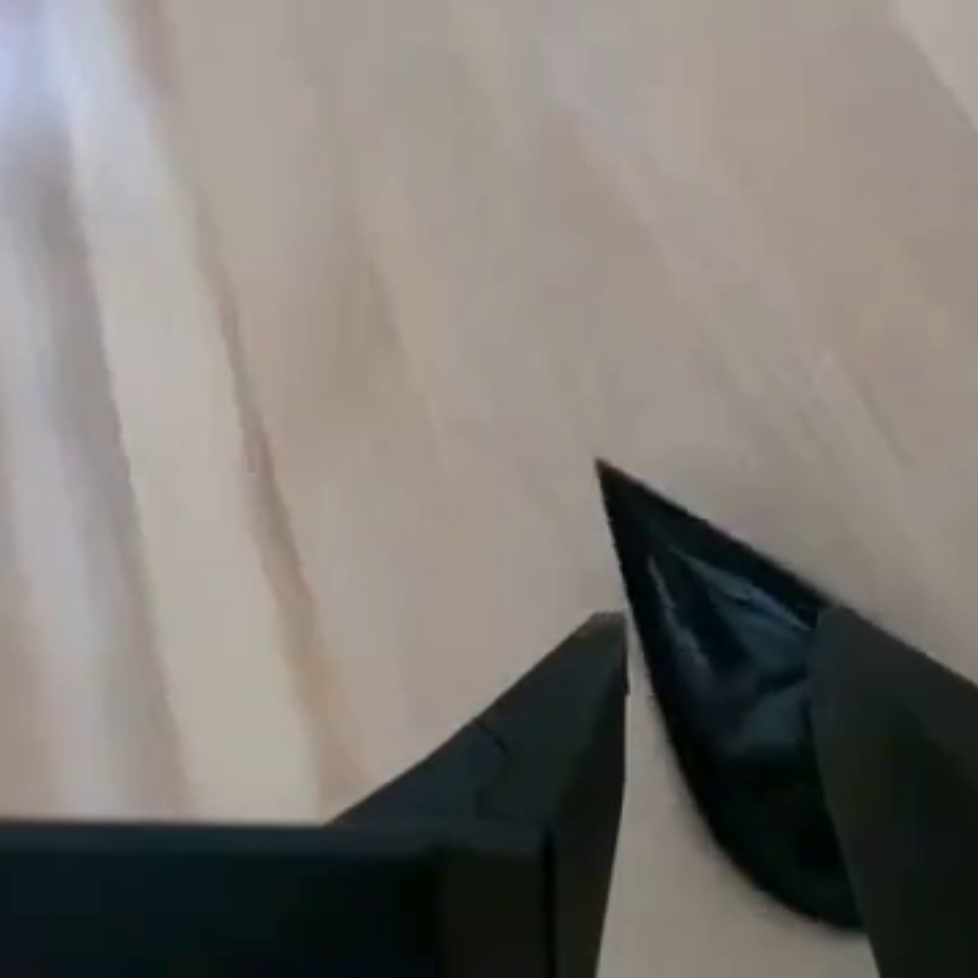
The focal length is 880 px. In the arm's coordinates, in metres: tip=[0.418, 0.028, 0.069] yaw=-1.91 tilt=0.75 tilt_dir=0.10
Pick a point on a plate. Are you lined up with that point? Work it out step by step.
Plate: at (737, 694)
Spot straight below the gripper: (797, 684)
Gap right in the picture ~ -0.011 m
Gap up in the picture ~ -0.002 m
Picture right, in the arm's axes = (cos(yaw), sin(yaw)) = (cos(-1.91), sin(-1.91)) = (-0.333, -0.943)
Picture up, in the arm's axes = (-sin(yaw), cos(yaw)) = (0.943, -0.333)
Move = gap right * picture right + gap up * picture up = -0.011 * (-0.333, -0.943) + (-0.002) * (0.943, -0.333) = (0.002, 0.011) m
Goal = tip + move = (0.418, 0.028) + (0.002, 0.011) = (0.420, 0.039) m
Length of the move = sqrt(0.002**2 + 0.011**2) = 0.011 m
Lined up (within 0.02 m)? 0.011 < 0.02, so yes
